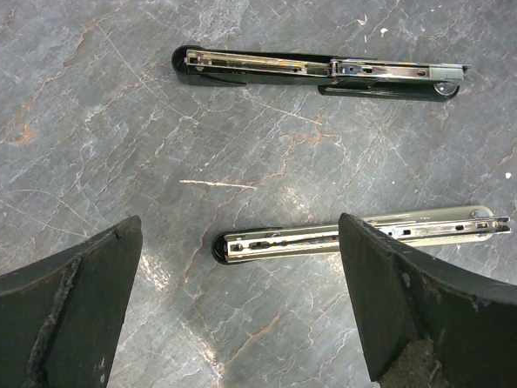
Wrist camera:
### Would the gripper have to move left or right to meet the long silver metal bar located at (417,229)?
right

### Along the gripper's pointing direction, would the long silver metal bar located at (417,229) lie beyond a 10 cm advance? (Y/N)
N

